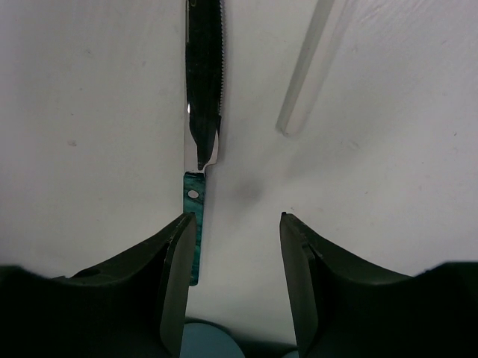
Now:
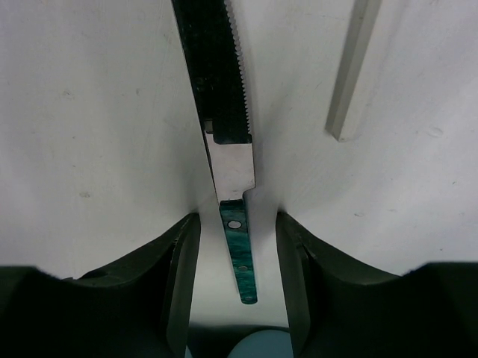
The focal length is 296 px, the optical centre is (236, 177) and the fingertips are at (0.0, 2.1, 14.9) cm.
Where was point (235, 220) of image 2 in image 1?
[194, 190]
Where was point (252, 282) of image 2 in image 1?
[197, 259]
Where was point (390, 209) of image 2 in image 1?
[319, 208]
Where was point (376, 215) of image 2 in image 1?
[307, 211]
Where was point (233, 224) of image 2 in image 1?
[192, 194]
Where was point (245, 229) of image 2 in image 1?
[201, 200]
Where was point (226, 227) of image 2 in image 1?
[185, 196]
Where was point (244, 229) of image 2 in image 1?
[200, 200]
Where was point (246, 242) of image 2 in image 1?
[199, 214]
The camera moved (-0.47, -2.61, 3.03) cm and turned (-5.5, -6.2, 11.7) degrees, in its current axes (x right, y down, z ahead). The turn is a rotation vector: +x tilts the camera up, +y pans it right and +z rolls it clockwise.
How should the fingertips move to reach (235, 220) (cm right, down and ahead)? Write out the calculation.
Match in image 1: (194, 190)
Lens distortion: small
Corrected for the turn = (194, 190) rotated by (5.5, 6.2, -11.7) degrees = (227, 167)
Disparity in y = 167 - 220 = -53 px
Pixels from centre = 167 - 177 = -10 px
Depth = (focal length · move down - pixels from centre · move ahead) / disparity = (296 · (-2.61) - (-10) · 3.03) / (-53) = (-772.56 - (-30.3)) / (-53) = -742.26 / (-53) = 14.0 cm
Right of the camera = (x - centre x) · depth / focal length = (235 - 236) · 14.0 / 296 = 0.0 cm
Down from the camera = (y - centre y) · depth / focal length = (220 - 177) · 14.0 / 296 = 2.0 cm
From the fingertips = (right, down, depth) - fingertips = (0.0, 2.0, 14.0) - (0.0, 2.1, 14.9) = (0.0, -0.1, -0.9) cm
Would the fingertips close on that exact spot? yes
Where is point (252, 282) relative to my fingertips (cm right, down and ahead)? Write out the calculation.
Match in image 1: (197, 259)
Lens distortion: small
Corrected for the turn = (197, 259) rotated by (5.5, 6.2, -11.7) degrees = (244, 232)
Disparity in y = 232 - 282 = -50 px
Pixels from centre = 232 - 177 = 55 px
Depth = (focal length · move down - pixels from centre · move ahead) / disparity = (296 · (-2.61) - 55 · 3.03) / (-50) = (-772.56 - 166.65) / (-50) = -939.21 / (-50) = 18.8 cm
Right of the camera = (x - centre x) · depth / focal length = (252 - 236) · 18.8 / 296 = 1.0 cm
Down from the camera = (y - centre y) · depth / focal length = (282 - 177) · 18.8 / 296 = 6.7 cm
From the fingertips = (right, down, depth) - fingertips = (1.0, 6.7, 18.8) - (0.0, 2.1, 14.9) = (1.0, 4.6, 3.9) cm
Would the fingertips close on that exact spot? no
